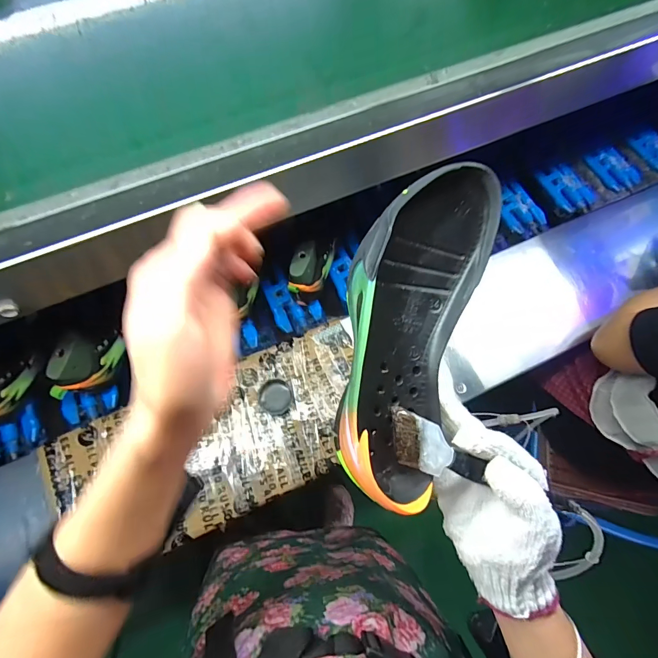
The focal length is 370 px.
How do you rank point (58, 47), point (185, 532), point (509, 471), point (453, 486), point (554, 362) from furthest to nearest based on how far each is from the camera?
point (554, 362) → point (185, 532) → point (58, 47) → point (453, 486) → point (509, 471)

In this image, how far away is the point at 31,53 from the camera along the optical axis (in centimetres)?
39.4

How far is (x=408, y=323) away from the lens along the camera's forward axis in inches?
11.07

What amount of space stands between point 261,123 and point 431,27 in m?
0.24

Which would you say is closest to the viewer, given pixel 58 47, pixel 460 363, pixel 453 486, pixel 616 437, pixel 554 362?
pixel 453 486

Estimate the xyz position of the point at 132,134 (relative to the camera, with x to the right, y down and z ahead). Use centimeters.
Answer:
(-19.3, -19.1, 36.1)

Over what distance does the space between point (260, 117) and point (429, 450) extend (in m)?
0.36

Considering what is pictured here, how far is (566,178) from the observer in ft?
2.88

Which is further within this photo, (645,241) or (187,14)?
(645,241)

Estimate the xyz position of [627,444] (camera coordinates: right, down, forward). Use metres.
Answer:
(0.529, 0.204, 0.652)

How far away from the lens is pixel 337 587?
41.8 centimetres

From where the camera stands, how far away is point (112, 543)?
221mm

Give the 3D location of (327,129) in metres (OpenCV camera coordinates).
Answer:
(-0.002, -0.198, 0.365)

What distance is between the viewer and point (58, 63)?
390 mm

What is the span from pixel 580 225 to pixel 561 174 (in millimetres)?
582

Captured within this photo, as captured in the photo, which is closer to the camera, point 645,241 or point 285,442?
point 285,442

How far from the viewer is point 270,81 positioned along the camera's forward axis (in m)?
0.39

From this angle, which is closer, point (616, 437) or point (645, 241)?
point (616, 437)

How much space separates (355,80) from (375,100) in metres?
0.03

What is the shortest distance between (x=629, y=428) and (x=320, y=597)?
60.4 centimetres

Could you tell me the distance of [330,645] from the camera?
1.095 feet

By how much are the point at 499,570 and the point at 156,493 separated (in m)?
0.26

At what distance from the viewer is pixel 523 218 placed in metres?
0.84
